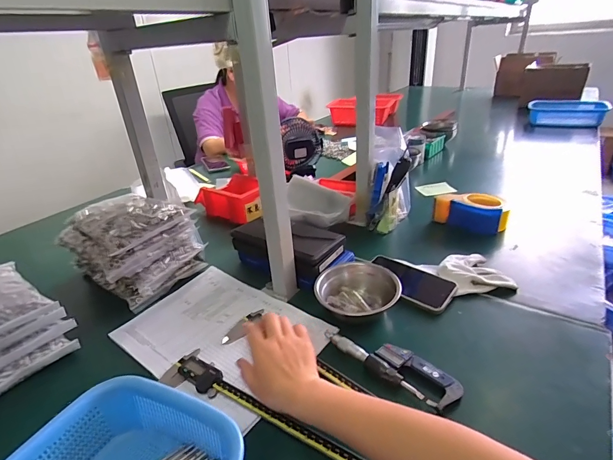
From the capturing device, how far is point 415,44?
2366 millimetres

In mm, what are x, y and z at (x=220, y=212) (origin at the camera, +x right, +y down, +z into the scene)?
(-210, -42, 889)

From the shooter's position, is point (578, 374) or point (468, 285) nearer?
point (578, 374)

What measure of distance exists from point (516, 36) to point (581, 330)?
1710mm

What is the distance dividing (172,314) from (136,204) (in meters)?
0.204

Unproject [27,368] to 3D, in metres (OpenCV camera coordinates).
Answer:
(-0.388, 0.193, 0.506)

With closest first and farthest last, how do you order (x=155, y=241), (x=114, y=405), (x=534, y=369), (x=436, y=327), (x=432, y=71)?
(x=114, y=405)
(x=534, y=369)
(x=436, y=327)
(x=155, y=241)
(x=432, y=71)

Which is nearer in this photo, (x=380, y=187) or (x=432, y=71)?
(x=380, y=187)

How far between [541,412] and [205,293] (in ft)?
1.664

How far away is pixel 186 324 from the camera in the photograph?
57.9cm

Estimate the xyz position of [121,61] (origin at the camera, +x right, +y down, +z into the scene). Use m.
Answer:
(-0.305, -0.278, 0.599)

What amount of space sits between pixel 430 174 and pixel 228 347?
0.938 metres

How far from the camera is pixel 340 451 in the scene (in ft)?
1.257

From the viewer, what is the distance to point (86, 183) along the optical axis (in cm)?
175.8

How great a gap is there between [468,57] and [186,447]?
215.0 cm

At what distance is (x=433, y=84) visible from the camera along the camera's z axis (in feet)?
8.632

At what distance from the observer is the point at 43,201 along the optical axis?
170.4cm

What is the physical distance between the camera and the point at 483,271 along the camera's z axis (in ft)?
2.015

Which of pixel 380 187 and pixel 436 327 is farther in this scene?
pixel 380 187

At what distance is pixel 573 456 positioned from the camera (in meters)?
0.360

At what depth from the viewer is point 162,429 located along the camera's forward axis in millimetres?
414

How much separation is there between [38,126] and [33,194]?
13.42 inches

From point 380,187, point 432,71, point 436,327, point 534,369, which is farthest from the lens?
point 432,71
